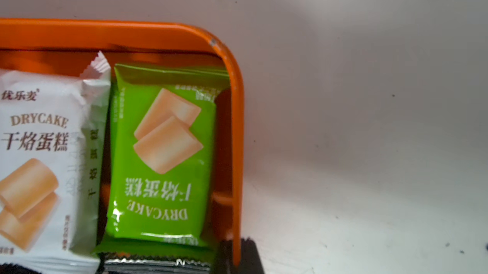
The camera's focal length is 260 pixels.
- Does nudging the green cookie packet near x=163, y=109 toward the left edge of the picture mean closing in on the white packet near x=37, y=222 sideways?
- yes
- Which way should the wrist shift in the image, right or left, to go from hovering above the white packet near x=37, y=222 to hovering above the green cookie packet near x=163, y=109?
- right
